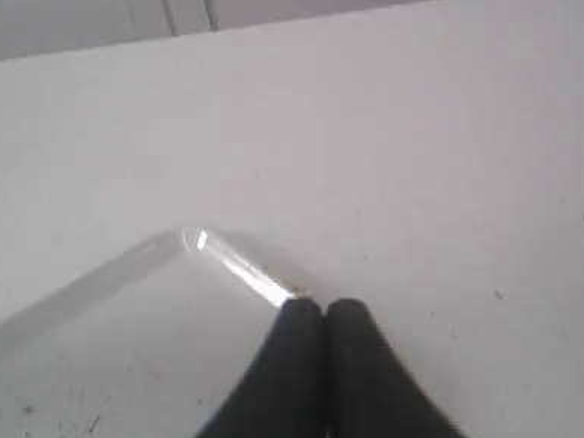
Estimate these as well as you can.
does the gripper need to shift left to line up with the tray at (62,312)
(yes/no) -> Yes
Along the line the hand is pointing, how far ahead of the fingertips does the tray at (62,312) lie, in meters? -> 0.249 m or so.
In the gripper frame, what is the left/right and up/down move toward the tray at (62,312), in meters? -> The gripper should go 0.132 m to the left and 0.147 m down.
